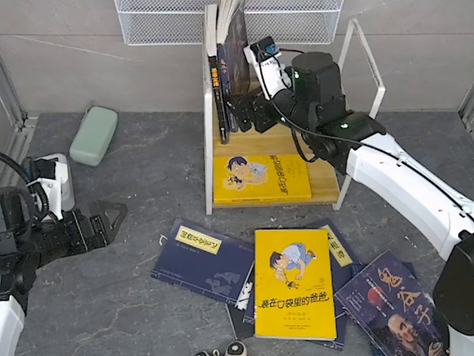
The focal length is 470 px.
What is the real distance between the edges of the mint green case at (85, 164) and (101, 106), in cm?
17.8
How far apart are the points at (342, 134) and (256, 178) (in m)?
0.418
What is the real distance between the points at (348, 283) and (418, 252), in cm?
20.2
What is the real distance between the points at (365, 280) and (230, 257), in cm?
26.4
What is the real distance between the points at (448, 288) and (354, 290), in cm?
35.7
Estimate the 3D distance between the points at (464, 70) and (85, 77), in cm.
95.1
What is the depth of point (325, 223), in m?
1.004
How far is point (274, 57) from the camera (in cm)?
72.9
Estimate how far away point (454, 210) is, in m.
0.535
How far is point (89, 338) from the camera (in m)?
0.871
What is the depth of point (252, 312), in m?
0.866
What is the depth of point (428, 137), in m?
1.196
